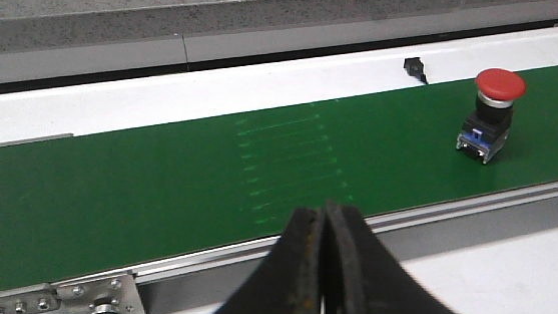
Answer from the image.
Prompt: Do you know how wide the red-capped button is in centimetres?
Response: 3.6 centimeters

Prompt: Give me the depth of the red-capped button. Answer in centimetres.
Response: 38.7 centimeters

